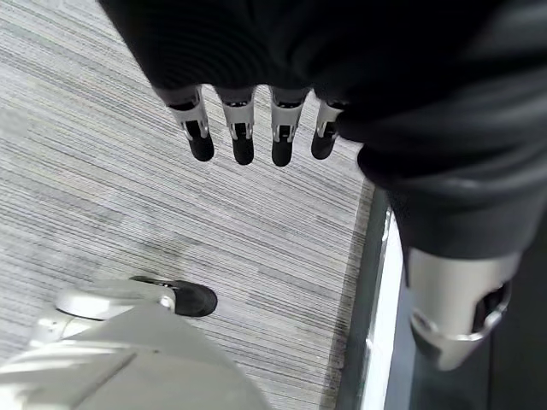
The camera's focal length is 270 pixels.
Can you tell how far the spot at (93, 95) is from the camera?
57.6 centimeters

Can you tell how far the spot at (421, 184) is from the camera?
4.4 centimeters

Can you tell how far the spot at (200, 268) is from the camera?
56.9 centimeters

Can you tell how far the spot at (244, 354) is from the camera?
56.5 centimeters

Can you tell how far the spot at (130, 14) is from the camera?
6.1 centimeters

